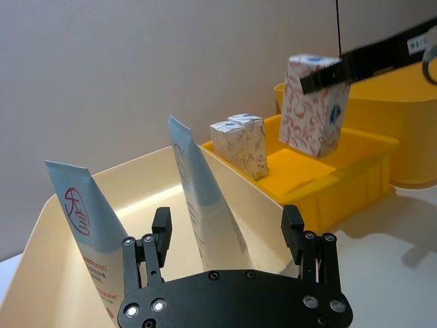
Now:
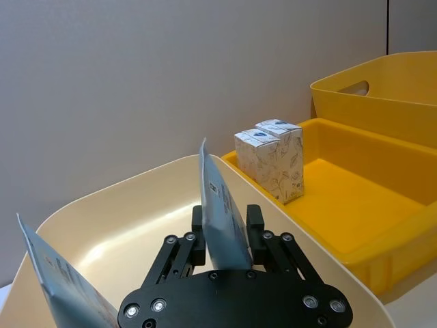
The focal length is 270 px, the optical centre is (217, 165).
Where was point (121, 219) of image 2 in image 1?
[115, 200]
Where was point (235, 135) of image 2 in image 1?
[211, 126]
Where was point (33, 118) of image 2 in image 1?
[42, 111]
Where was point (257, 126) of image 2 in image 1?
[228, 118]
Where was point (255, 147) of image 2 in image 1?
[225, 133]
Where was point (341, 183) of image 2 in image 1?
[298, 165]
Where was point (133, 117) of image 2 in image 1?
[125, 111]
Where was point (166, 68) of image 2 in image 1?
[153, 72]
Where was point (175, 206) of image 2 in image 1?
[161, 189]
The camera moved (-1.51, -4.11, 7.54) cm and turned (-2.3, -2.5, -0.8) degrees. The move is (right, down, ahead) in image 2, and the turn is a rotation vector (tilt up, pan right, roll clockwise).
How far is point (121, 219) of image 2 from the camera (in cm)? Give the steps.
In image 1: (115, 200)
Lens distortion: small
With the camera's turn undone = (115, 200) rotated by (2.3, 2.5, 0.8) degrees = (128, 187)
Shift in y = 187 − 219 = -32 px
Pixels from centre = 187 − 165 = 22 px
Depth = (focal length × move down − pixels from centre × move ahead) / shift = (270 × (-4.11) − 22 × 7.54) / (-32) = (-1109.7 − 165.88) / (-32) = -1275.58 / (-32) = 39.9 cm
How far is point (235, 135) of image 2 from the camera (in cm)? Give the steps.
In image 1: (211, 126)
Lens distortion: small
With the camera's turn undone = (211, 126) rotated by (2.3, 2.5, 0.8) degrees = (223, 115)
Shift in y = 115 − 135 = -20 px
Pixels from centre = 115 − 165 = -50 px
Depth = (focal length × move down − pixels from centre × move ahead) / shift = (270 × (-4.11) − (-50) × 7.54) / (-20) = (-1109.7 − (-377)) / (-20) = -732.7 / (-20) = 36.6 cm
